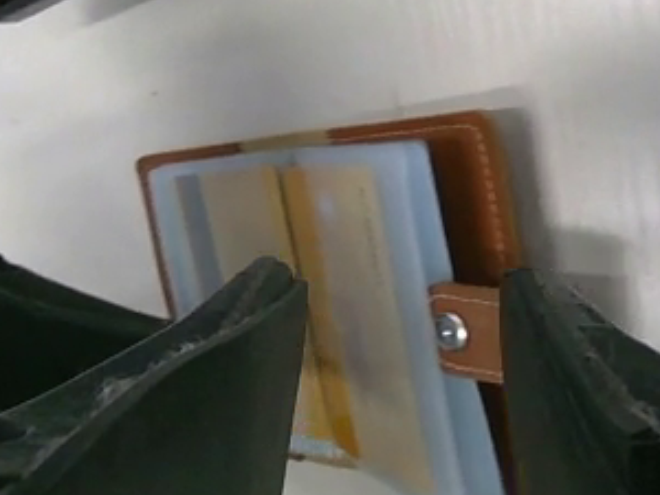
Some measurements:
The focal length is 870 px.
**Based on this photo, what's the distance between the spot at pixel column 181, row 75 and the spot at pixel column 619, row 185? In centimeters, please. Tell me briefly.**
About 15.8 cm, straight-line.

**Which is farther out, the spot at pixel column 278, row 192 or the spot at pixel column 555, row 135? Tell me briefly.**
Probably the spot at pixel column 278, row 192.

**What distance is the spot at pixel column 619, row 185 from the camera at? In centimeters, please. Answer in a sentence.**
It's roughly 18.4 cm from the lens.

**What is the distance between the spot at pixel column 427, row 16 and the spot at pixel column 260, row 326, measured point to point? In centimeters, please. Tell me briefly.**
Just about 12.3 cm.

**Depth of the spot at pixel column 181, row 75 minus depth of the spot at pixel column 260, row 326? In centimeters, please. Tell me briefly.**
Roughly 17.6 cm farther from the camera.

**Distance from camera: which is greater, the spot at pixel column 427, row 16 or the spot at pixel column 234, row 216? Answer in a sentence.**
That's the spot at pixel column 234, row 216.

